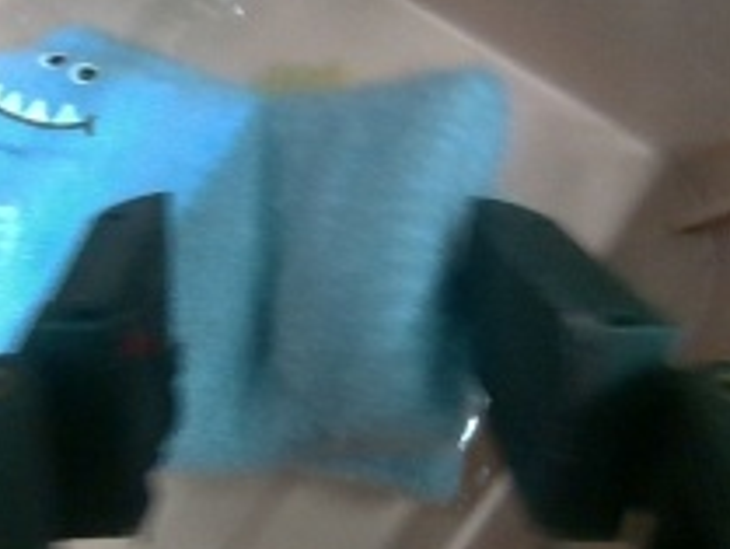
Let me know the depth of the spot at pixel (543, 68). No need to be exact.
Looking through the camera, the spot at pixel (543, 68) is about 15 cm away.
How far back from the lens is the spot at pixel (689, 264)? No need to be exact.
Relative to the camera, the spot at pixel (689, 264) sits at a depth of 16 cm.
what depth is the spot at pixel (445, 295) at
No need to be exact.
The spot at pixel (445, 295) lies at roughly 10 cm from the camera.
